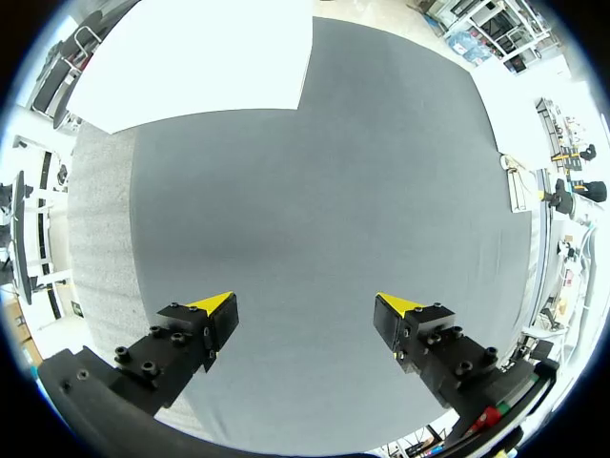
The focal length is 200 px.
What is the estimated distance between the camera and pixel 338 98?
11.39 inches

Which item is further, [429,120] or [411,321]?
[429,120]

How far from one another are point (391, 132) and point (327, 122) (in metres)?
0.117

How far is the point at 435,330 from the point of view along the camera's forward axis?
0.214 feet

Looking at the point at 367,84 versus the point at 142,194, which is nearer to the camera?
the point at 142,194

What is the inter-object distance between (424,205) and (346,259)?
0.175 m

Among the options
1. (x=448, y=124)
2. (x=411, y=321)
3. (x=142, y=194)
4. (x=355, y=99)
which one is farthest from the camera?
(x=448, y=124)

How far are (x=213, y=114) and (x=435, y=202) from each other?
41.1 centimetres

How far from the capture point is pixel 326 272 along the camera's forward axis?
0.953 feet

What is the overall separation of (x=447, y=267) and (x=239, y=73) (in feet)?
1.532

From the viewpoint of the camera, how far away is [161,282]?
0.840 feet

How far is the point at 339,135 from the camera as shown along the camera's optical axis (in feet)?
0.952

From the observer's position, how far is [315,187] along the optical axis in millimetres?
286

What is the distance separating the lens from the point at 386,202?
30.2 centimetres

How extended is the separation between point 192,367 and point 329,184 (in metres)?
0.274

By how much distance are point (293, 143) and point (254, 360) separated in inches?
13.90

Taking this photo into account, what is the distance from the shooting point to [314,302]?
289 mm

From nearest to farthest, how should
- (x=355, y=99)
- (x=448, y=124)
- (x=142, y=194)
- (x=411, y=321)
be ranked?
1. (x=411, y=321)
2. (x=142, y=194)
3. (x=355, y=99)
4. (x=448, y=124)

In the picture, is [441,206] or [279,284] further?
[441,206]

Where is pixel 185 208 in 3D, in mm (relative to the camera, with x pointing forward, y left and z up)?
(261, 176, 28)

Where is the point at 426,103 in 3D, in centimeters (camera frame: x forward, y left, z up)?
(31.7, -26.4, 26.9)

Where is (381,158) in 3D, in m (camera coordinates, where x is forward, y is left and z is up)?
(0.300, -0.126, 0.112)

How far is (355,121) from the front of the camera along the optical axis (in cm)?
29.3
